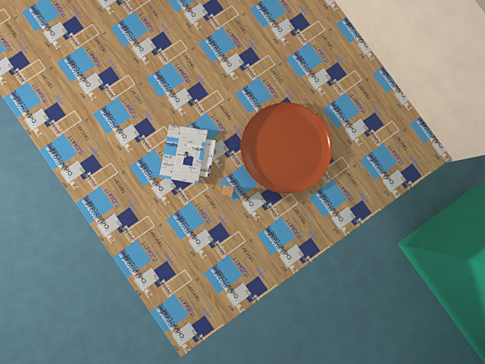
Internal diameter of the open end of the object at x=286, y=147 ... 250 mm
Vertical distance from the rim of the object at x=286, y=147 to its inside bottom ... 17 mm
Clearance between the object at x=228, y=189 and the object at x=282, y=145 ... 56 mm
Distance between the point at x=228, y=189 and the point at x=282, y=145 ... 211 mm
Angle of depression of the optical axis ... 86 degrees
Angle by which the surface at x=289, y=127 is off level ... 0 degrees
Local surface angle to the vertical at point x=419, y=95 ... 0 degrees
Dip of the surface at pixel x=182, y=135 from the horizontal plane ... 9 degrees
